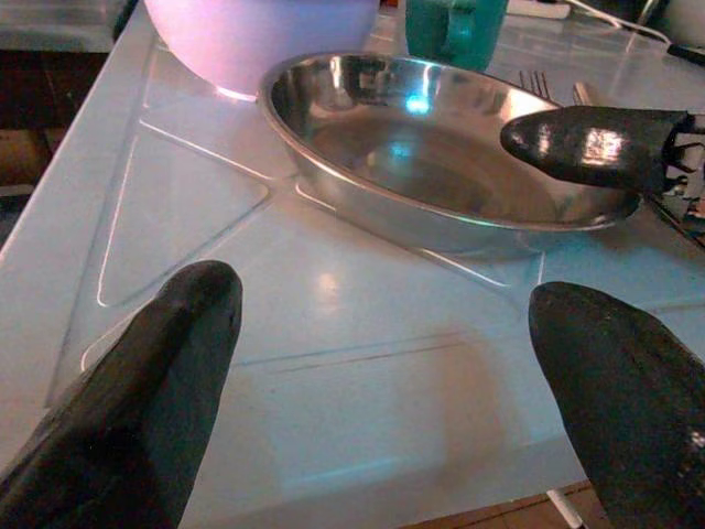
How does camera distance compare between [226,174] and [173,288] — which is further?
[226,174]

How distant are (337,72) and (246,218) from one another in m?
0.102

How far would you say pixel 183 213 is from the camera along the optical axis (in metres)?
0.169

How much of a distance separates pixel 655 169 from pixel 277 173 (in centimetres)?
14.4

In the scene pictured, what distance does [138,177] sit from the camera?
0.610 feet

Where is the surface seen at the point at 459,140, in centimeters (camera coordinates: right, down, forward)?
(5.6, -6.6, 23.9)

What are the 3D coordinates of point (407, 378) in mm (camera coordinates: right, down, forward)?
(14, 30, 118)

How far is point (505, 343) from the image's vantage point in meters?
0.131

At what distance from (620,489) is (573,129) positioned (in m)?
0.137

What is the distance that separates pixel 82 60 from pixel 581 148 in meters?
0.410

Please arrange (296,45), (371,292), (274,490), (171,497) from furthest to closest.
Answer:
(296,45), (371,292), (274,490), (171,497)

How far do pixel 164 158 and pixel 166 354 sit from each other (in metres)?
0.160

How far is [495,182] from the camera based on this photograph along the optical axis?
8.43 inches

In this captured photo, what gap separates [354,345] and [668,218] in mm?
152

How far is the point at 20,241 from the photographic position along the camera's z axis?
14.7 centimetres

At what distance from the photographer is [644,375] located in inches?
2.54

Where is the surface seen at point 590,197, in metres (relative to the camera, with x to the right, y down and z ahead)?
(0.097, -0.028, 0.183)

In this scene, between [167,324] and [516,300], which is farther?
[516,300]

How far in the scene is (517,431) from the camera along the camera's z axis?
11.0 centimetres

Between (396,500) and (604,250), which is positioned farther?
(604,250)

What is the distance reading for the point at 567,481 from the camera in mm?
121

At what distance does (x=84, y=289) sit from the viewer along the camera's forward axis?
0.436ft

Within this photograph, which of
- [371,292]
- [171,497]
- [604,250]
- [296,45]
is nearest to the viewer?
[171,497]
